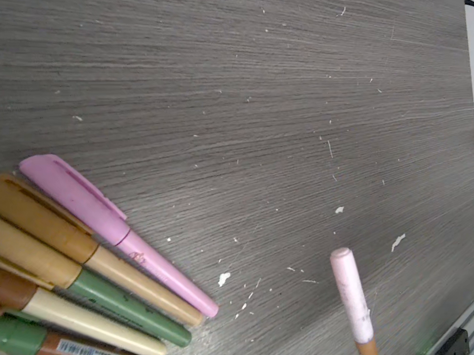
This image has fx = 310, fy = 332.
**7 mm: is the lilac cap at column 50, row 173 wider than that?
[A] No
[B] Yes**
[B]

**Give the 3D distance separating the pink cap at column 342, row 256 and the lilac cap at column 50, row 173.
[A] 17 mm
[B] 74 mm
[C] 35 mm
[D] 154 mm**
[D]

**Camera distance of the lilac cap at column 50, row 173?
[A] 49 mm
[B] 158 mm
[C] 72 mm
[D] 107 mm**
[B]

